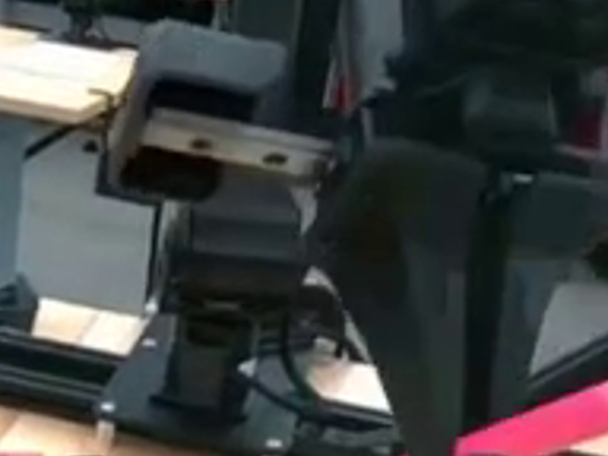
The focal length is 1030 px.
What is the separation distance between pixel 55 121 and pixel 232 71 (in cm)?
169.2

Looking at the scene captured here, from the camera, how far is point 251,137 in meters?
0.264

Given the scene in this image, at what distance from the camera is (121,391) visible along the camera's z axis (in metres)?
0.657

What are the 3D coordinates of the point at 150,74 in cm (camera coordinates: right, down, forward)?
(-3.7, -3.5, 24.1)

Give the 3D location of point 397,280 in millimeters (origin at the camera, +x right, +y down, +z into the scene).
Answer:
(22, 14, 261)

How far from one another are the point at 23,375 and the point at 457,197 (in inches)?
19.25

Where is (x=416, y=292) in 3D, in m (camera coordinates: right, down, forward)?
(0.026, 0.016, 0.253)

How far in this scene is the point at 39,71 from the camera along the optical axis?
2097 mm

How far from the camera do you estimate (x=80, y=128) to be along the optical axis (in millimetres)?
1950

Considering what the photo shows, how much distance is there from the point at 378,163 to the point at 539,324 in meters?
0.058

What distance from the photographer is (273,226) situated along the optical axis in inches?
23.86

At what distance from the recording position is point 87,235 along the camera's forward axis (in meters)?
3.260

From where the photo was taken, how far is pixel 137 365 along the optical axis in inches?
26.98

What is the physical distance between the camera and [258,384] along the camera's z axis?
66.5 centimetres

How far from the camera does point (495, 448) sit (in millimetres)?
228
